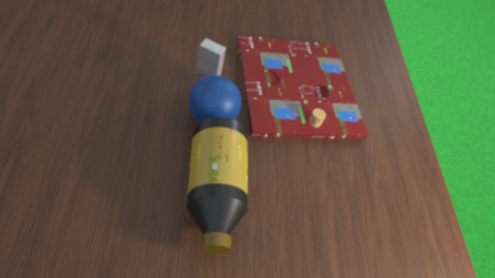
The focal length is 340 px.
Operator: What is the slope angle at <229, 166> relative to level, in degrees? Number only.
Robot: 15
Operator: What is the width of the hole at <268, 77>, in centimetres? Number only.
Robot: 3.6
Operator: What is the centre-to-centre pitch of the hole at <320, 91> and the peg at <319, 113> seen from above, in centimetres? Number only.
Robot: 6.5
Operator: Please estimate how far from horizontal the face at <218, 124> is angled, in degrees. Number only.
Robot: 12
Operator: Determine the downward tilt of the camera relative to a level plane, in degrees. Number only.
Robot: 53
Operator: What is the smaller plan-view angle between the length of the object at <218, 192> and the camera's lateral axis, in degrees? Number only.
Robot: 90
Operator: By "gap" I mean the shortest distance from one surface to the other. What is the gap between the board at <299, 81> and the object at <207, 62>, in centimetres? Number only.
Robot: 3.9
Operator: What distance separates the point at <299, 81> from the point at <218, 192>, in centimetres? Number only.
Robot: 26.8
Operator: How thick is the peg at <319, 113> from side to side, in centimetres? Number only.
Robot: 1.9
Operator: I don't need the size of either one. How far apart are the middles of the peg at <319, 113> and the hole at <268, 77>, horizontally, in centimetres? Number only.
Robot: 10.0
